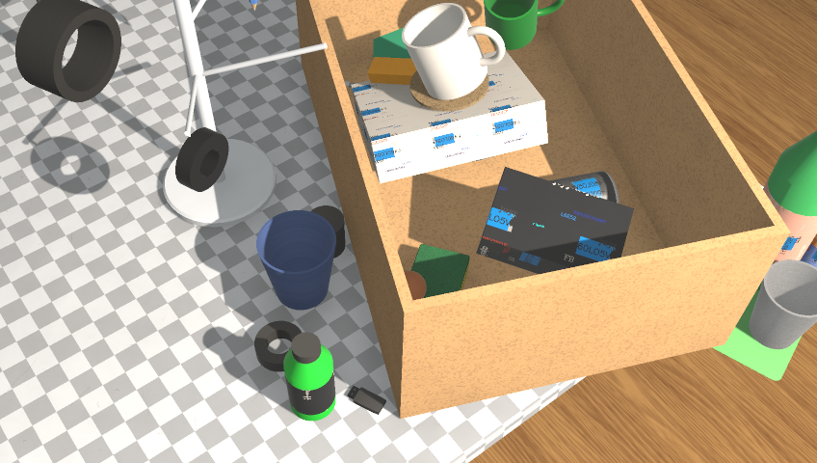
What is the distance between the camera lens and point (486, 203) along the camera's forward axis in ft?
3.951

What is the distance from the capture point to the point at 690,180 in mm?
1067

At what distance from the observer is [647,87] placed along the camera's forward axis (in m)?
1.128

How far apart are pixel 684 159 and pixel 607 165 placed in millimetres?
186

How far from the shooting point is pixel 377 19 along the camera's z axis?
1324 millimetres

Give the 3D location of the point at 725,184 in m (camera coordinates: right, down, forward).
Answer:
(0.346, -0.051, 0.991)

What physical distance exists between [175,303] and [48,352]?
0.153m

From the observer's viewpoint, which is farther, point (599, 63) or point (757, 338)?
point (599, 63)

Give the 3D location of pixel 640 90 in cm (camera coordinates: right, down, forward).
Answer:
(29.3, -17.9, 115.0)

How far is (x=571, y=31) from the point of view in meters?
1.330

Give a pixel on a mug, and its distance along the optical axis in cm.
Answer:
(452, 56), 105.0 cm

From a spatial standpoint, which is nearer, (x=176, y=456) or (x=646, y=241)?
(x=176, y=456)

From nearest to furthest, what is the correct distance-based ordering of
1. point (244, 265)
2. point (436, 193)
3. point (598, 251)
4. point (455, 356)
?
point (455, 356) → point (598, 251) → point (244, 265) → point (436, 193)

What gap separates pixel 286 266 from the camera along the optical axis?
1.123 m

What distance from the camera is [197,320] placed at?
1.087m

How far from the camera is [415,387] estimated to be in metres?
0.964

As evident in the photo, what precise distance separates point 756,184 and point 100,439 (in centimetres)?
75.3

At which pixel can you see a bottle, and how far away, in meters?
[309, 377], 0.941 meters

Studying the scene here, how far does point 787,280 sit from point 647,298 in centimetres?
23.7
